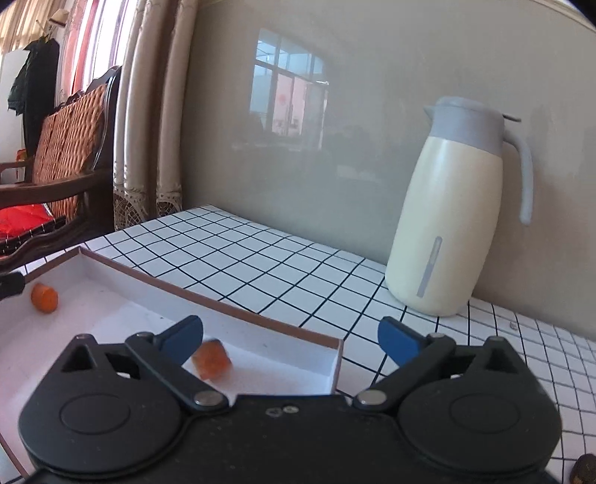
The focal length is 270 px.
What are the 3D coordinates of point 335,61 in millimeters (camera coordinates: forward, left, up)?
(400, -78, 338)

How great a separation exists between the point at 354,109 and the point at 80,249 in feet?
1.52

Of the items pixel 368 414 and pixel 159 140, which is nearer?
pixel 368 414

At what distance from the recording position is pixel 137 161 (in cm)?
55.7

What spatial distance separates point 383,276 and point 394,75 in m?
0.33

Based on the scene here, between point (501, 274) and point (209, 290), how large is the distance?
0.45 metres

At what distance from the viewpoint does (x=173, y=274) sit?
13.76 inches

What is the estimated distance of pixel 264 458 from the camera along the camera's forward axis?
0.130 ft

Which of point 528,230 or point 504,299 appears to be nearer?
point 528,230

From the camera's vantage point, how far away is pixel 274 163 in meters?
0.53

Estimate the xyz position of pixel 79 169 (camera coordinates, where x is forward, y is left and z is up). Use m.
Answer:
(0.642, 0.653, 0.259)

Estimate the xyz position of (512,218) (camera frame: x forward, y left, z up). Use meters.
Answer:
(0.327, -0.342, 0.053)

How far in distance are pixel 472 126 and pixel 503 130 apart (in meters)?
0.05

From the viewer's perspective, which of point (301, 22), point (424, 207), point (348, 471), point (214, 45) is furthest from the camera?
point (214, 45)

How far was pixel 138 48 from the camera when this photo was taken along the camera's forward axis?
1.436 feet

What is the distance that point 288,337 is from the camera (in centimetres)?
22.0

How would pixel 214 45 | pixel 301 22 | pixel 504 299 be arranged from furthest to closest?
1. pixel 214 45
2. pixel 301 22
3. pixel 504 299

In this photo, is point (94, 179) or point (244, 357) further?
point (94, 179)

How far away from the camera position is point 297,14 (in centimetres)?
39.8

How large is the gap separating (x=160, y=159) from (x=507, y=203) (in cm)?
70.5

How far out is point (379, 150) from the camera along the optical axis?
0.42 meters

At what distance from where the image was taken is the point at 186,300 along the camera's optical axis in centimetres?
24.3

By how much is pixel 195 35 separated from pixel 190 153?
1.113 feet
